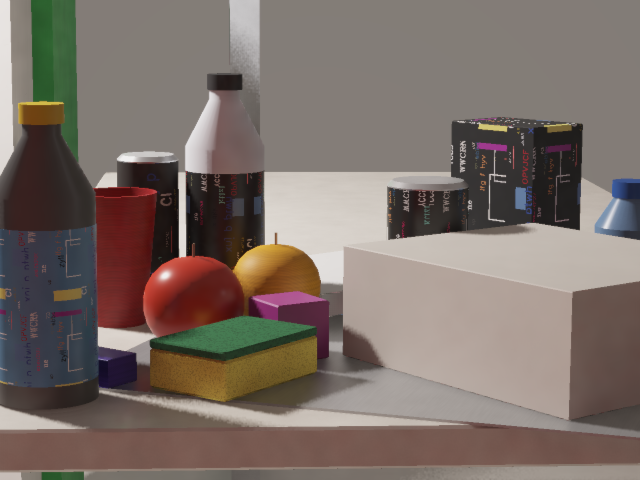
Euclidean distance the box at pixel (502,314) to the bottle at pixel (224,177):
0.4 meters
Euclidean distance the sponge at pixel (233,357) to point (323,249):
0.7 meters
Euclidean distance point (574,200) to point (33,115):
0.5 meters
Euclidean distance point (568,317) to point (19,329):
0.4 meters
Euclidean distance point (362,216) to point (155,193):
0.7 meters
